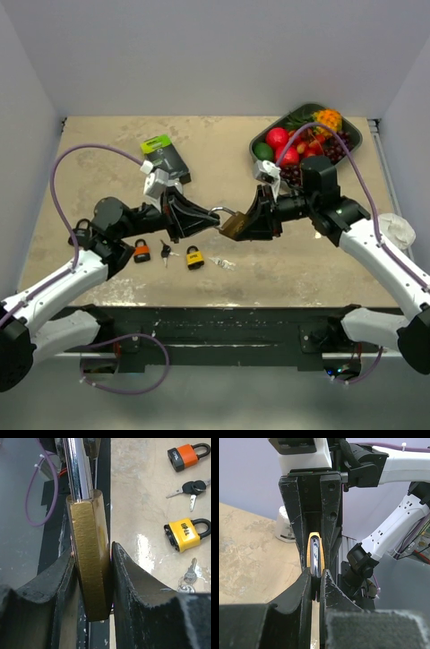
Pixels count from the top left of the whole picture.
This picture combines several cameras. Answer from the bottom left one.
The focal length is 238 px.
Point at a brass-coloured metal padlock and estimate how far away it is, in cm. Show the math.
Pixel: (91, 575)
Edges: (85, 500), (100, 619)
Size in the image = √((100 - 85)² + (619 - 500)²) = 120 px
Actual size ≈ 5.7 cm
Distance from the camera = focal length × actual size / size in the image = 238 × 5.7 / 120 = 11.3 cm
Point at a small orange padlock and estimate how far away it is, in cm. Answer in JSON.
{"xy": [185, 456], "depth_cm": 42.3}
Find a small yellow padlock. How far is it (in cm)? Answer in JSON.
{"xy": [187, 534], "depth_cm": 35.6}
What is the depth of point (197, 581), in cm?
34.9
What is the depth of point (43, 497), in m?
0.550
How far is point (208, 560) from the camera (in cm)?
35.5
